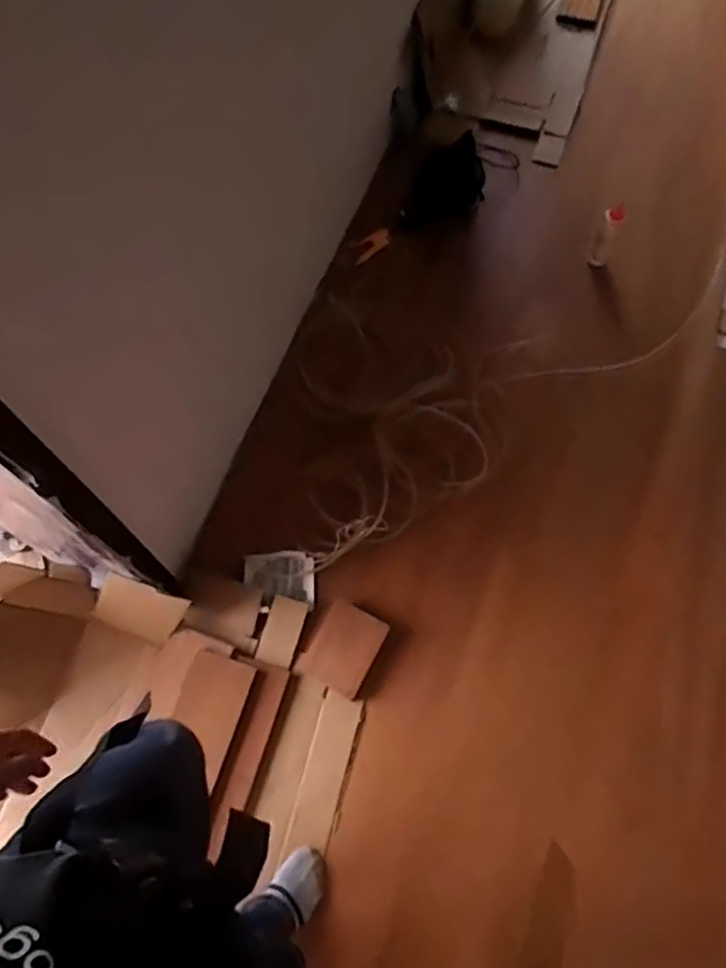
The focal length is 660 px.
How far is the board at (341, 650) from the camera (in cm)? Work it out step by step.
Endpoints: (362, 610), (324, 685)
Physical size ~ 19.0 cm
Apparent size = sqrt((362 - 324)**2 + (685 - 610)**2) = 84 px
Distance from the camera = focal length * physical size / apparent size = 660 * 19.0 / 84 = 149.3 cm
